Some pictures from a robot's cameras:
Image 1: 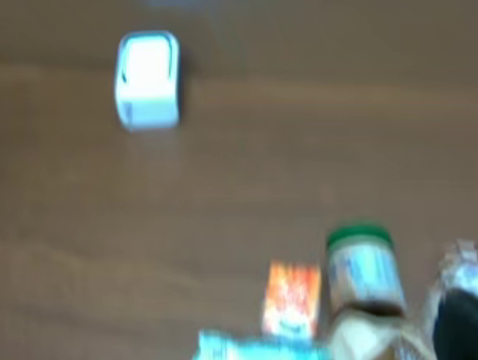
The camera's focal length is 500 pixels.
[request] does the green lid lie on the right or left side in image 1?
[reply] right
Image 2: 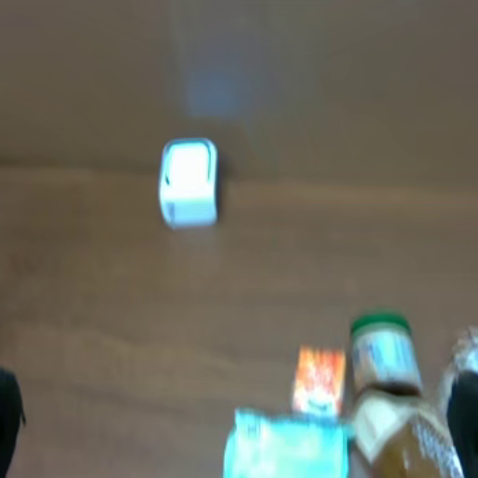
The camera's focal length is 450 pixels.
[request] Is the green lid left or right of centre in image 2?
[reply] right
